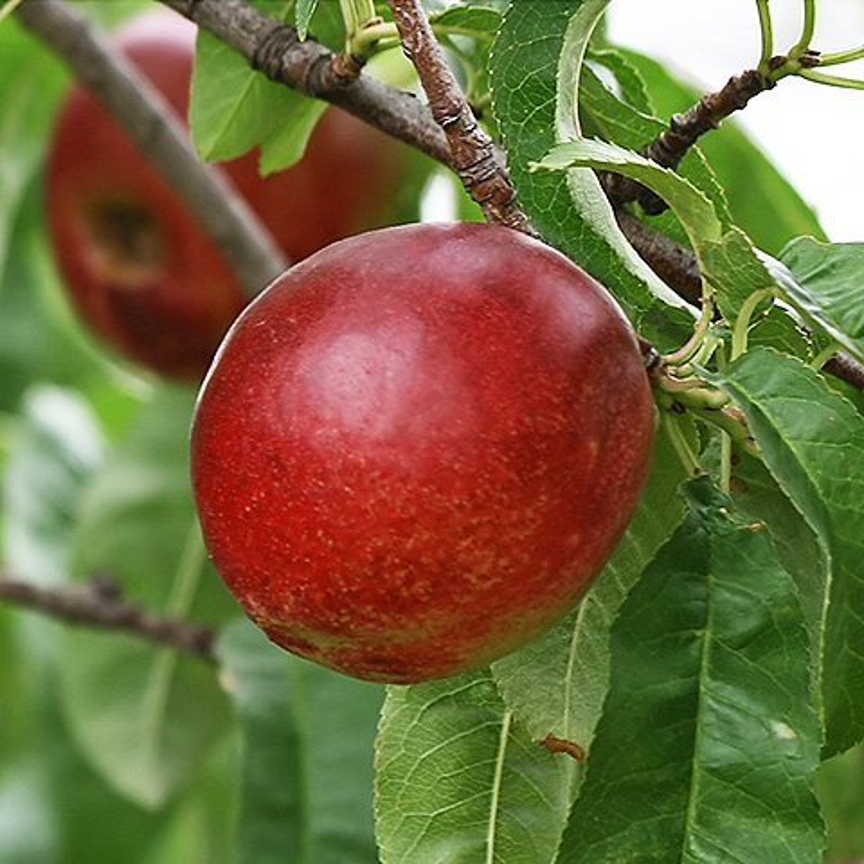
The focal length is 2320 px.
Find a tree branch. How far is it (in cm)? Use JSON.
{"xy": [686, 137], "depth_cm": 34.0}
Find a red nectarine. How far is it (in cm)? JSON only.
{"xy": [422, 447], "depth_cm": 29.5}
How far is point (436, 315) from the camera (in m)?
0.301
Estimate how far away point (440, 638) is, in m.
0.304
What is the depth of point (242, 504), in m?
0.305
